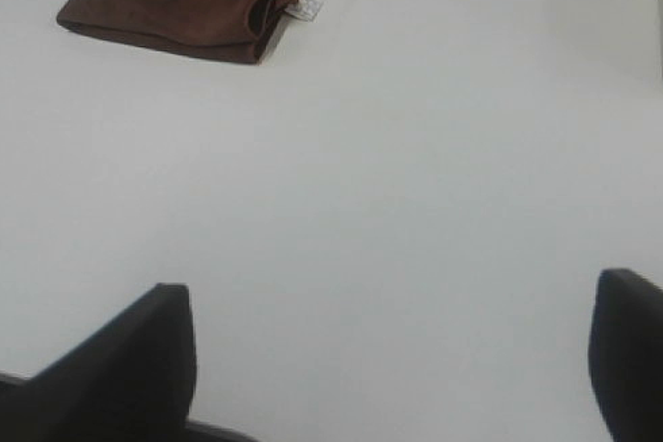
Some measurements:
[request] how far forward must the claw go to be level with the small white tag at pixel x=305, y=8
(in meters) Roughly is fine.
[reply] 0.43 m
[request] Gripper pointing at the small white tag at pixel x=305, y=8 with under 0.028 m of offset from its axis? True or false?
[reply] false
